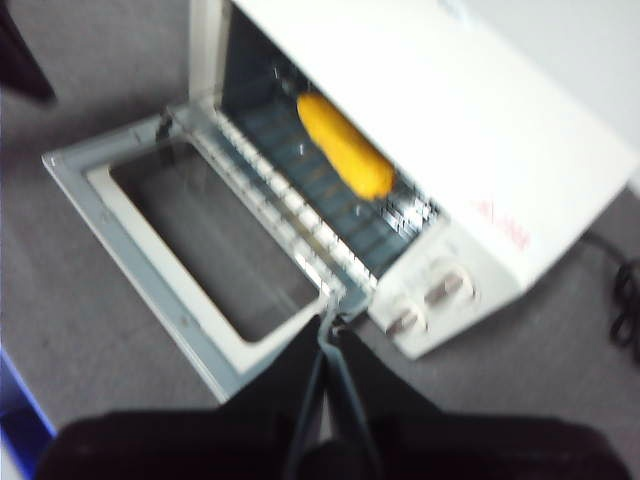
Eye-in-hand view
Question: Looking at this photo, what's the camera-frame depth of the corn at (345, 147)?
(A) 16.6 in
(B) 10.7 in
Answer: (A) 16.6 in

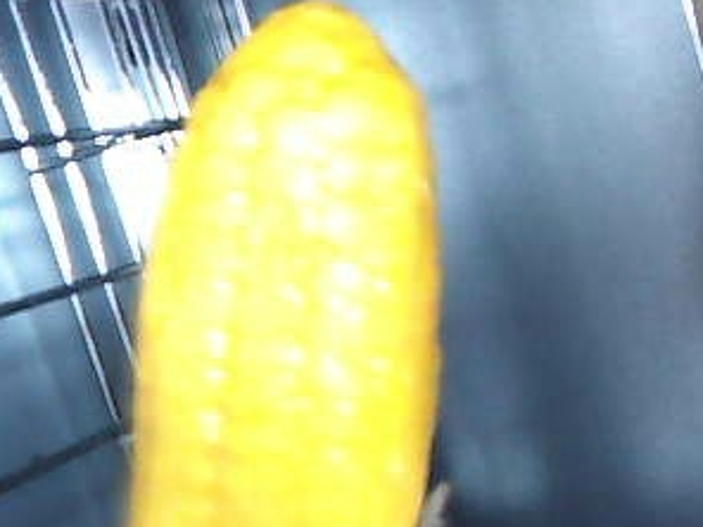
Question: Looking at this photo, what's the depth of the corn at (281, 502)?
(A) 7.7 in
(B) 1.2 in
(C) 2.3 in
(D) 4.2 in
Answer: (D) 4.2 in

